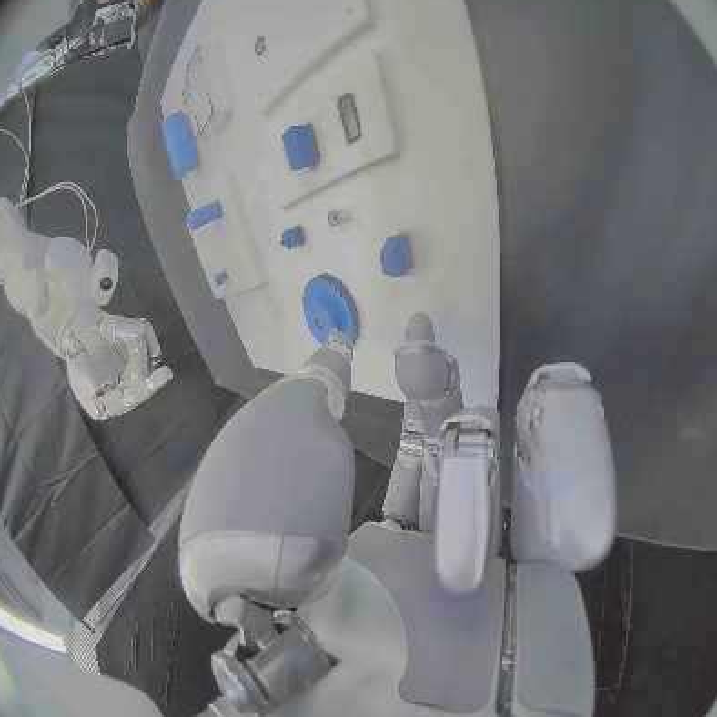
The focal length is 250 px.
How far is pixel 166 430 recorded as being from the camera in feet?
3.240

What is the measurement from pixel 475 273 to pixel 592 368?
0.090 m

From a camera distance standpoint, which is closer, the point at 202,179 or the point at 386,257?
the point at 386,257

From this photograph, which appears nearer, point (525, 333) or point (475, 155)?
point (475, 155)

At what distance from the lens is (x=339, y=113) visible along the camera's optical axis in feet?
0.412

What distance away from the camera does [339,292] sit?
193 mm

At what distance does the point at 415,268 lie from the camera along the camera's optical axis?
0.157 metres

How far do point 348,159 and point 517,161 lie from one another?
98mm

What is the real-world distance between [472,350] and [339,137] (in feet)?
0.466

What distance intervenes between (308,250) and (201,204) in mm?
208

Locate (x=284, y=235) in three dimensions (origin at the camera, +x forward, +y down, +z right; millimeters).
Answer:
(194, -83, -62)

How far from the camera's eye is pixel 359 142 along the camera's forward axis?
0.129 m

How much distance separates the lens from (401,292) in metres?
0.173

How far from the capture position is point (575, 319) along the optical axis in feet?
0.354

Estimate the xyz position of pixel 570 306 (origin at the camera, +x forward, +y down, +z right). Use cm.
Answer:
(10.8, -2.7, 12.0)

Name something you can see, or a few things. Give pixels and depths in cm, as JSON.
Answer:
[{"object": "gear", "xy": [330, 306], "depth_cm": 20.1}]

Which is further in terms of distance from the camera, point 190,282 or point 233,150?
point 190,282

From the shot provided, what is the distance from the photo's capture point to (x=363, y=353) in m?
0.225
